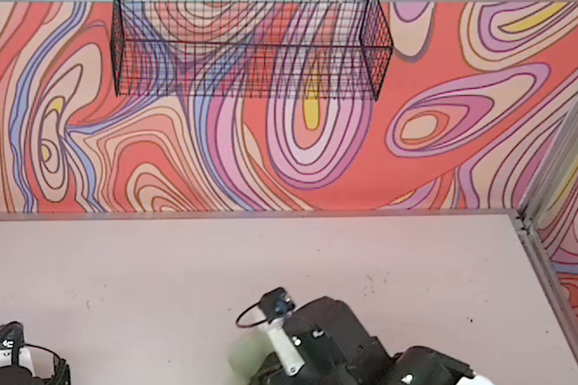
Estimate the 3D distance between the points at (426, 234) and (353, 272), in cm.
19.2
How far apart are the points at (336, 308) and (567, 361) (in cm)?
65.6
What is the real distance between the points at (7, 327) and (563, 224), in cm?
102.8
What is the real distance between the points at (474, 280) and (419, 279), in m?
0.10
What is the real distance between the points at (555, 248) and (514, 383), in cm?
36.0
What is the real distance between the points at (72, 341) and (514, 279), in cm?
81.5
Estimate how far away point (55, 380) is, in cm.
82.0
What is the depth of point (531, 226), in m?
1.30
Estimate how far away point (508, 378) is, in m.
1.01
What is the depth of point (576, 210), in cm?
115.2
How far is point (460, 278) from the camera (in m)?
1.15
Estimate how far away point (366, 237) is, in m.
1.22
